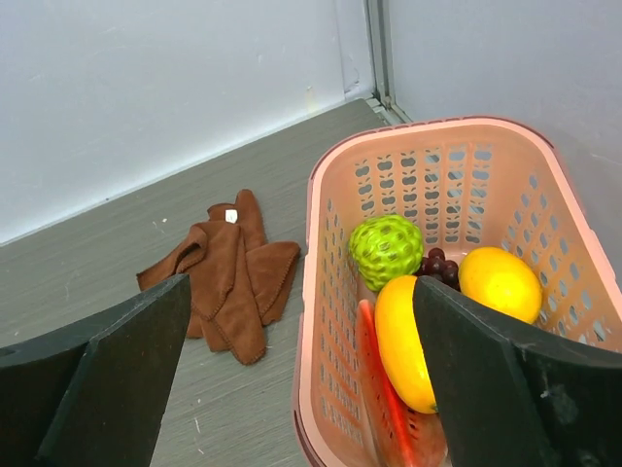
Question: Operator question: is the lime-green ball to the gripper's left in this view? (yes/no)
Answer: no

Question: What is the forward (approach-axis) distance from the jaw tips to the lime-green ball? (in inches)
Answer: 5.6 inches

